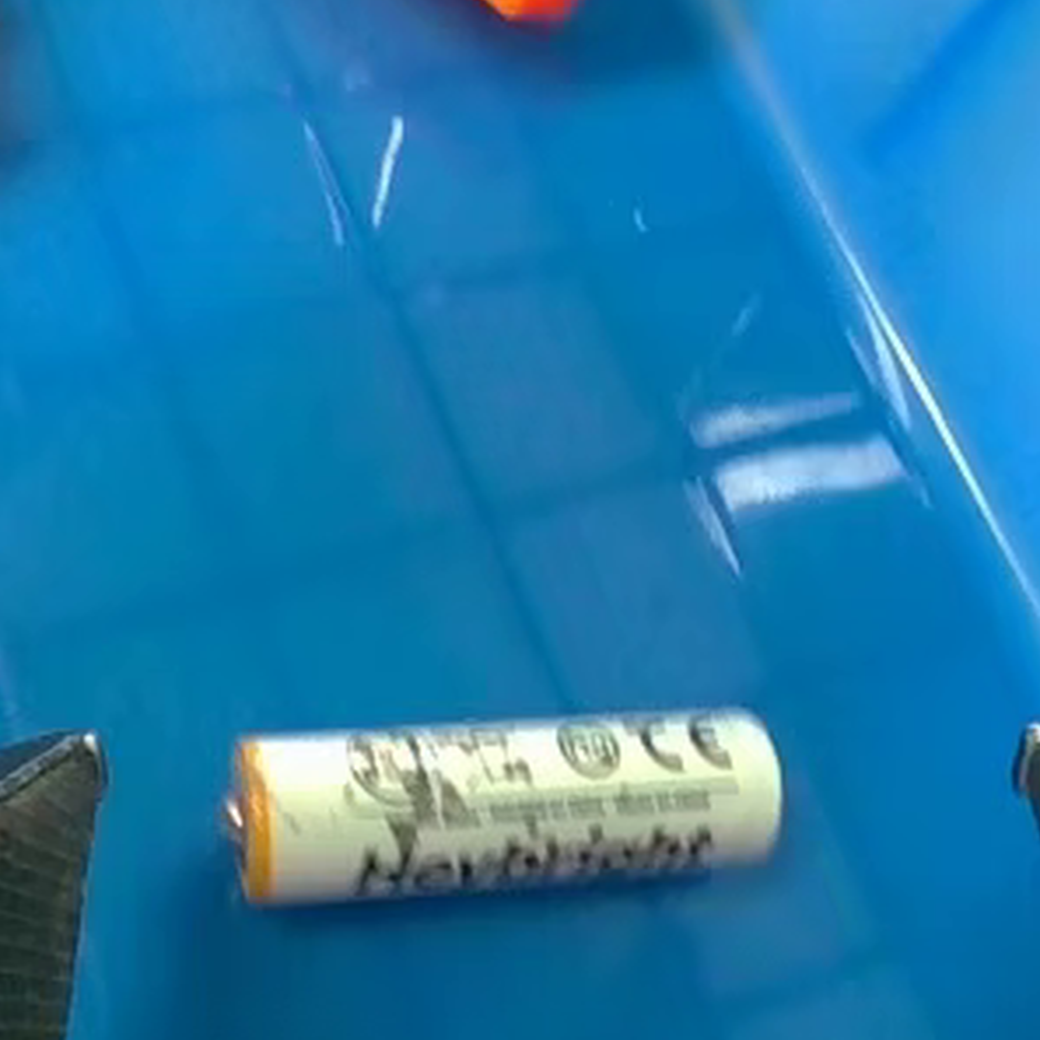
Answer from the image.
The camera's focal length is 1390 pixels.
### Measured side to side, is the batteries larger than 3 centimetres?
Options: Yes | No
No

### What is the length of the batteries at its widest or tallest, whichever is longer?
Options: 11 centimetres | 7 centimetres | 5 centimetres
5 centimetres

